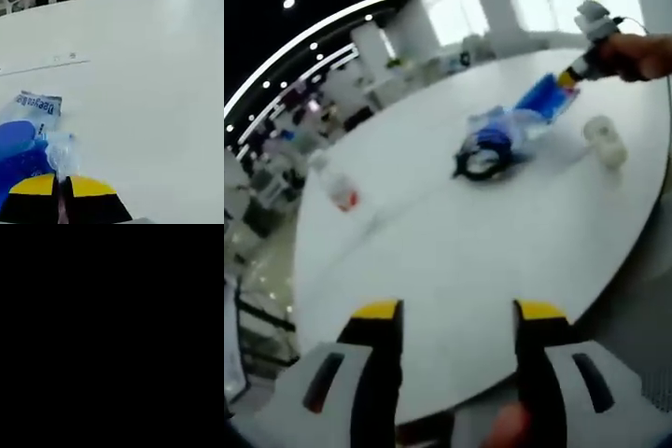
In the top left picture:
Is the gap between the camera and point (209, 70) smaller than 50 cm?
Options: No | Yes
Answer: Yes
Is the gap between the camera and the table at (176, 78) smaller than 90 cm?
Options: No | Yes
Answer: Yes
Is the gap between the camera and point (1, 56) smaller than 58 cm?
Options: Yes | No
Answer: Yes
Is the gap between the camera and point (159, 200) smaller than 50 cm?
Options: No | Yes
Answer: Yes
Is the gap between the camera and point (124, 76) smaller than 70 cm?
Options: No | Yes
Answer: Yes
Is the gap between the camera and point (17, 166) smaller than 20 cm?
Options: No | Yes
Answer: Yes
